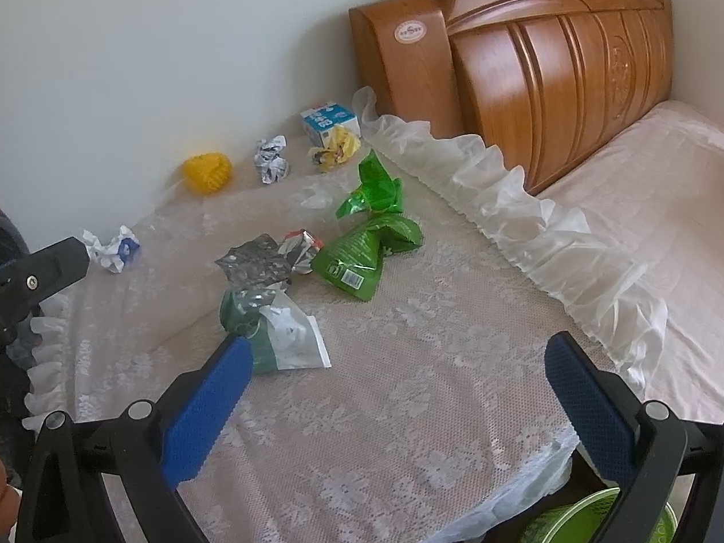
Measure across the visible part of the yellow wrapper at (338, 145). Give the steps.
Real size ≈ 6.5 cm
Edge pixels: (319, 165), (352, 133)
Size in the image = √((352 - 319)² + (165 - 133)²) = 46 px
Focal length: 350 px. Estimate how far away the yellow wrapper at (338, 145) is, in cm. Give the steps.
Distance = focal length · real size / size in the image = 350 · 6.5 / 46 = 49.5 cm
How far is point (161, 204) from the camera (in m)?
0.508
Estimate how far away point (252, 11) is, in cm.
43.2
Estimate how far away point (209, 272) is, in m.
0.381
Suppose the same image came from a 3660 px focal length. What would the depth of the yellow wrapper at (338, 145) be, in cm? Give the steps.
Distance = focal length · real size / size in the image = 3660 · 6.5 / 46 = 517.2 cm
